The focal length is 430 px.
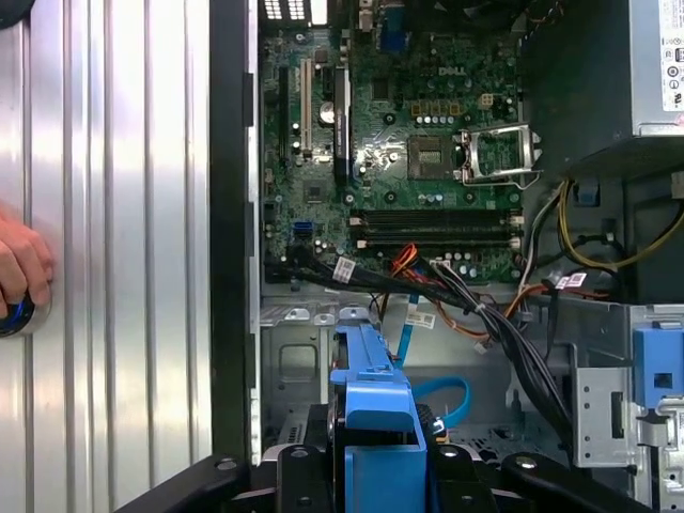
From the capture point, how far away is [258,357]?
24.6 centimetres

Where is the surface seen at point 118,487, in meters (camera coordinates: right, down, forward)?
(-0.216, 0.222, 0.410)

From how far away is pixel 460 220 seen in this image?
1.289 ft

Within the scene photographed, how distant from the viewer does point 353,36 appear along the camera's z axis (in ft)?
1.320

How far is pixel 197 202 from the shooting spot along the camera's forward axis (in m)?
0.417

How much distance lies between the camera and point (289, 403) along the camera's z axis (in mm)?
407

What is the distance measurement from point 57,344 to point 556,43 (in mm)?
531

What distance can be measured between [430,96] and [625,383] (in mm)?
288

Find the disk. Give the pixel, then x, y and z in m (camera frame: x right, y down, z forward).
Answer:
(373, 389), at (0.010, 0.036, 0.119)

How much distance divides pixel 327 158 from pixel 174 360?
0.804 ft

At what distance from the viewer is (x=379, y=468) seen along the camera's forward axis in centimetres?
10.8

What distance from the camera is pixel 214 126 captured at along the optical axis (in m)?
0.240

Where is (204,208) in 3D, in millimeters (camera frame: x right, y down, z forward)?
(-132, -51, 417)

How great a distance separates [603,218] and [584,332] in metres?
0.166

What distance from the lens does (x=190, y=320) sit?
416mm

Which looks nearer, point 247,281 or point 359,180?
point 247,281

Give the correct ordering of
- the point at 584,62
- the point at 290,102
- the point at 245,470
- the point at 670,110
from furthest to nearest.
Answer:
1. the point at 290,102
2. the point at 584,62
3. the point at 670,110
4. the point at 245,470

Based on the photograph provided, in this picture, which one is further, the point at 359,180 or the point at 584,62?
the point at 359,180
